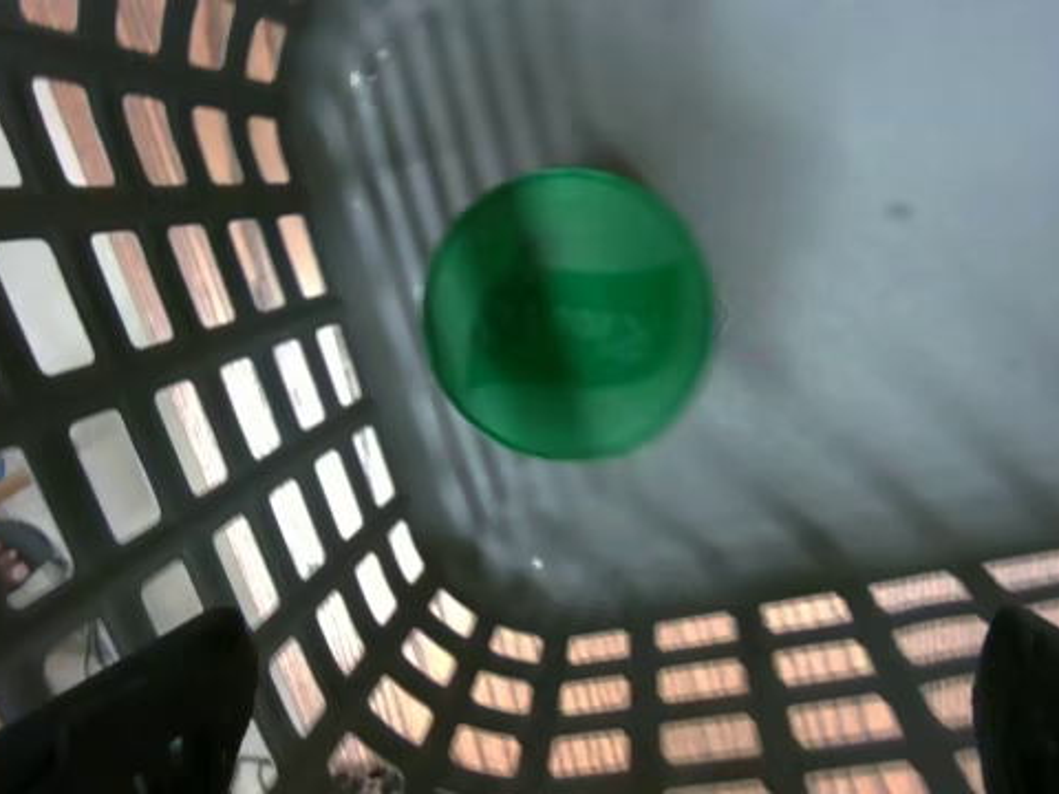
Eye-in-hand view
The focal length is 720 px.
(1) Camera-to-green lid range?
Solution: 6.1in
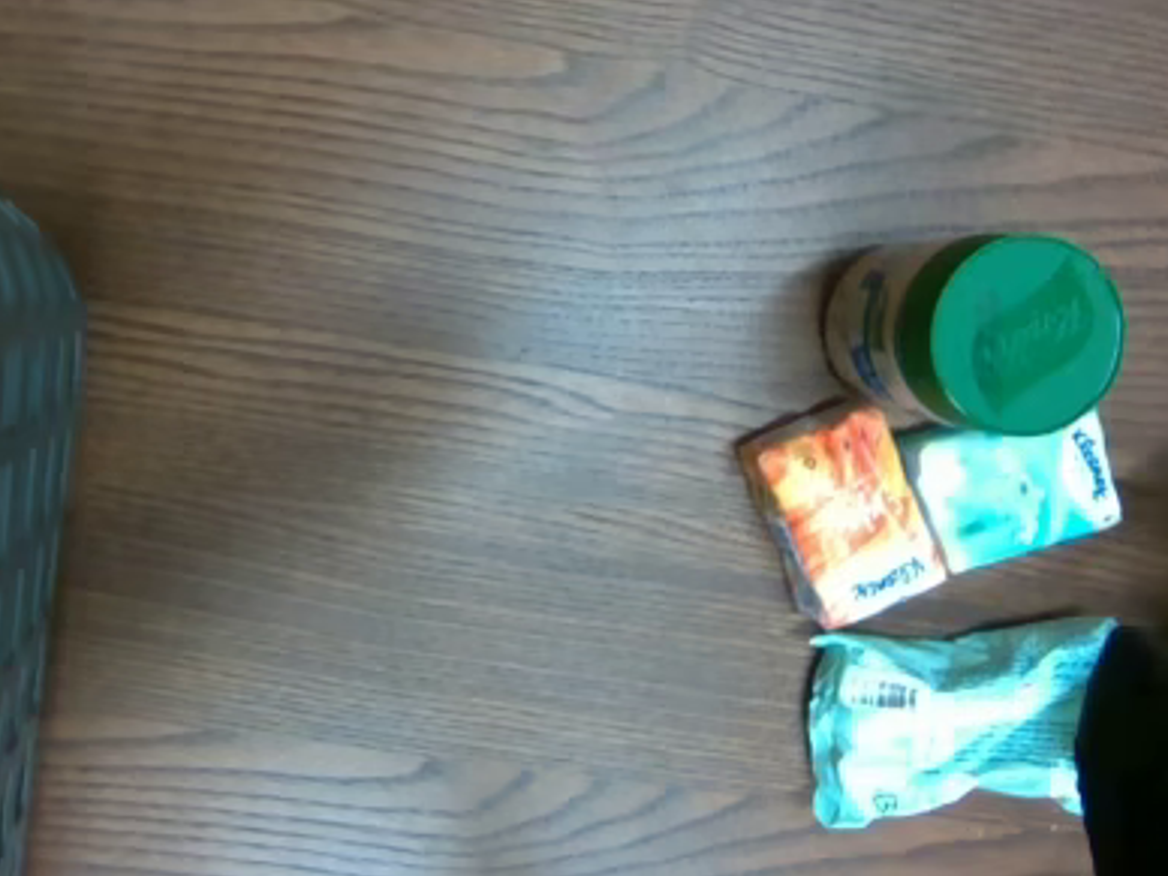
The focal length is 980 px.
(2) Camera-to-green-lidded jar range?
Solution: 12.1in
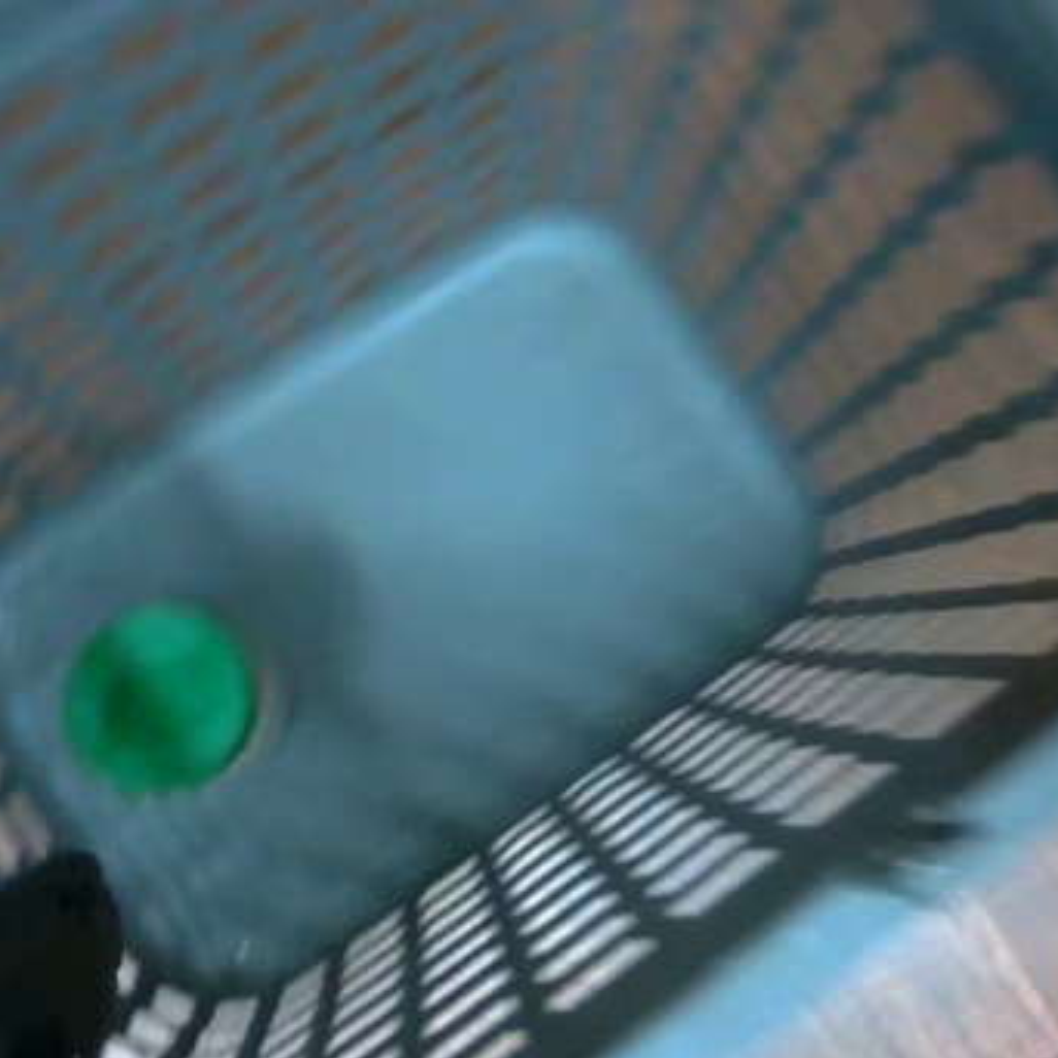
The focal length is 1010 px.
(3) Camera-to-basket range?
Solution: 18.7in
